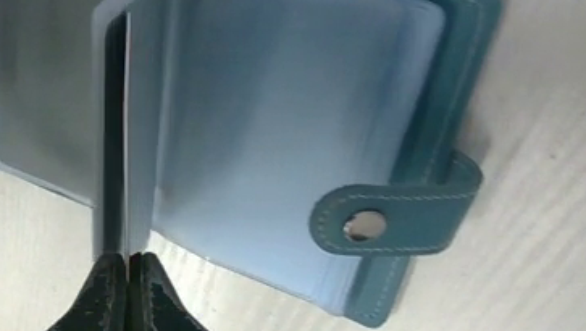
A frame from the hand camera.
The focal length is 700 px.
quick check: point (12, 328) or point (267, 10) closer to cam?
(a) point (12, 328) (b) point (267, 10)
Answer:
b
Let me know the depth of point (422, 62).
(a) 10 inches (b) 14 inches (c) 7 inches (d) 21 inches
Answer:
c
Give the depth of point (383, 328) relative to the camera.
(a) 9 inches (b) 15 inches (c) 41 inches (d) 25 inches
Answer:
a
How far does point (12, 328) sit from point (383, 328)?
(a) 12 inches (b) 7 inches
Answer:
b
Checking: how far is point (146, 41) from my camera right now?
(a) 3 inches (b) 7 inches (c) 1 inch (d) 2 inches
Answer:
b
distance camera point (443, 50)
(a) 7 inches (b) 33 inches (c) 19 inches (d) 12 inches
Answer:
a
How far away does point (136, 7) sit from the point where this was shot?
(a) 11 inches (b) 34 inches (c) 19 inches (d) 6 inches
Answer:
d
